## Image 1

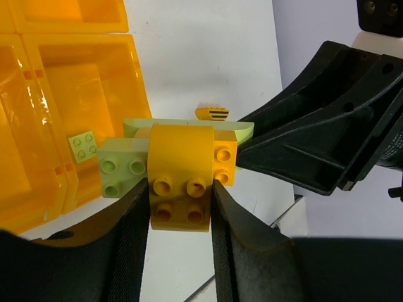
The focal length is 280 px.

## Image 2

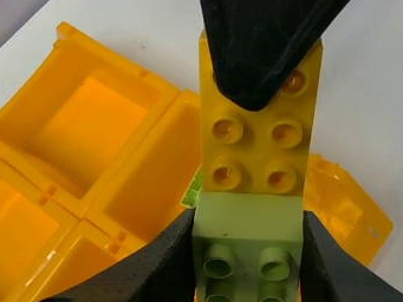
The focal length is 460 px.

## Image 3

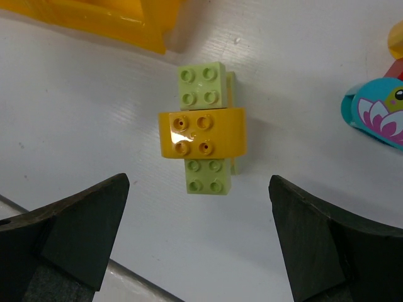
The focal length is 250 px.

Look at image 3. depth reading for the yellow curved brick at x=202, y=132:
0.163 m.
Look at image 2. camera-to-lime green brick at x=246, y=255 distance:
0.128 m.
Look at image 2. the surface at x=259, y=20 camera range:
0.103 m.
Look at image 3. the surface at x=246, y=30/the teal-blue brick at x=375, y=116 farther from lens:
The surface at x=246, y=30.
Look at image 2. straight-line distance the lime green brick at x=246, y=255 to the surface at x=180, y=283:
0.022 m.
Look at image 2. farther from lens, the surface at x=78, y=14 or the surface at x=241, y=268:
The surface at x=78, y=14.
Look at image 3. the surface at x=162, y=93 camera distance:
0.243 m.
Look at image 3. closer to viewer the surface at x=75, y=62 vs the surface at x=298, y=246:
The surface at x=298, y=246.
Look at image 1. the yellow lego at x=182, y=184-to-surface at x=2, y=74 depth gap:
0.116 m.
